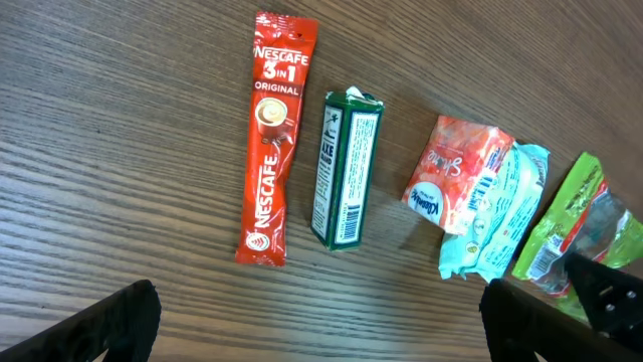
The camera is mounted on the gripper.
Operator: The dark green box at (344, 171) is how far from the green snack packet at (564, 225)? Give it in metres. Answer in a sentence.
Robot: Going straight from the green snack packet at (564, 225) to the dark green box at (344, 171) covers 0.272 m.
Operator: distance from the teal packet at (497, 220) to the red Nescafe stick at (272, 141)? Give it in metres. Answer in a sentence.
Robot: The 3D distance between the teal packet at (497, 220) and the red Nescafe stick at (272, 141) comes to 0.188 m.
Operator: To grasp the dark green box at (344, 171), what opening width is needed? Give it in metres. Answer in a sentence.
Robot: The span of the dark green box at (344, 171) from edge to edge is 0.036 m.
